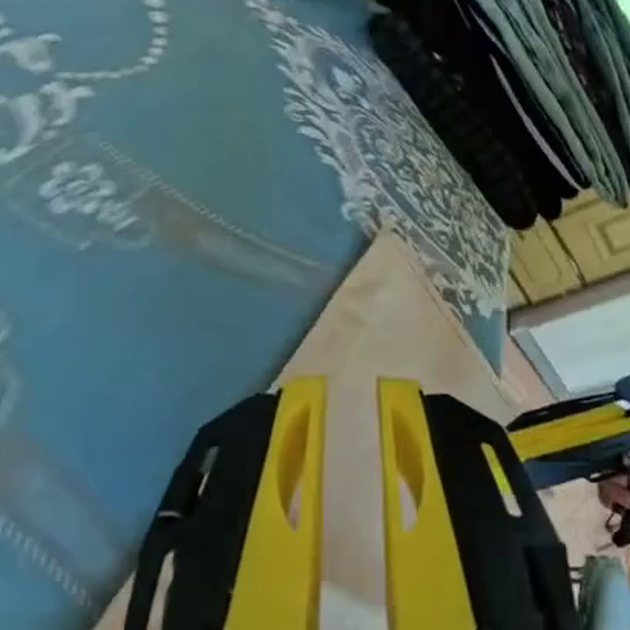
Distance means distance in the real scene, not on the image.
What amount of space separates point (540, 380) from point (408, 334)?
84.82 inches

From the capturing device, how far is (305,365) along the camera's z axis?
28.6cm

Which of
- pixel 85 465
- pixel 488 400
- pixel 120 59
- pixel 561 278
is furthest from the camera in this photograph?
pixel 561 278

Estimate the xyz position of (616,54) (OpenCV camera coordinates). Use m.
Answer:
(0.367, -0.356, 0.416)

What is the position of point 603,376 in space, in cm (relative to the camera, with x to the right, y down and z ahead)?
(159.7, 28.7, 203.3)

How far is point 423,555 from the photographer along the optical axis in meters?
0.066

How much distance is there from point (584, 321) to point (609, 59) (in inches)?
68.52

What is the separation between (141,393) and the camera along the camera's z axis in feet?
0.703

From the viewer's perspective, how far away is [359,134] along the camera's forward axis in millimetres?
456

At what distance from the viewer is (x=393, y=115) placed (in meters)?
0.532

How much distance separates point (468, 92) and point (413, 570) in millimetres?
655

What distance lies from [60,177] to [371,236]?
263 mm

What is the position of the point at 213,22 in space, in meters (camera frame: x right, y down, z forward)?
(-0.101, -0.285, 0.366)

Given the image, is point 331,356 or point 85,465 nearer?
point 85,465

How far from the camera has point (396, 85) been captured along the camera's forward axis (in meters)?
0.583

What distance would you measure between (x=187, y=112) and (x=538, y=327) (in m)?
2.022

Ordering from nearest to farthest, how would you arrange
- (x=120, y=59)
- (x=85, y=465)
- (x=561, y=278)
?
1. (x=85, y=465)
2. (x=120, y=59)
3. (x=561, y=278)

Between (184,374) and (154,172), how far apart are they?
0.443 ft

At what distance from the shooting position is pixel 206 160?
0.983 ft

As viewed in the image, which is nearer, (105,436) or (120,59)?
(105,436)

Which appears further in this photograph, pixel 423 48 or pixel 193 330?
pixel 423 48

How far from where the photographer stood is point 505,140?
0.583m

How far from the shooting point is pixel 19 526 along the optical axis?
15.3 cm
